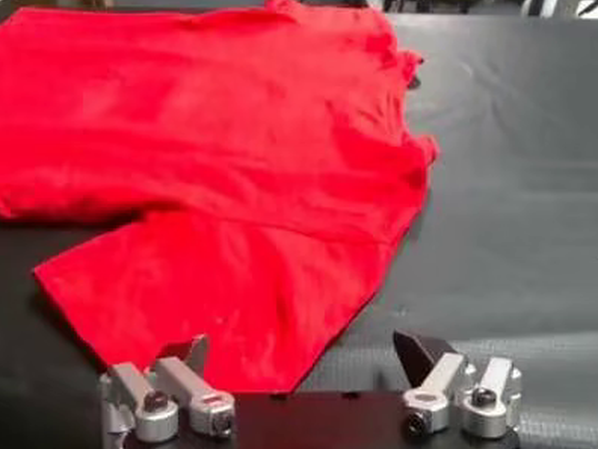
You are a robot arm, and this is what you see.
Prompt: Range to the sleeve near x=231, y=281 in cm? No need to be exact.
Response: Close to 26 centimetres.

Prompt: Range to pixel x=62, y=433 in cm? No need to be exact.
Response: Close to 21 centimetres.

Prompt: Range to pixel x=150, y=92 in cm? No need to be exact.
Response: Close to 44 centimetres.

Prompt: Range to pixel x=5, y=281 in cm? No need to be exact.
Response: Close to 28 centimetres.

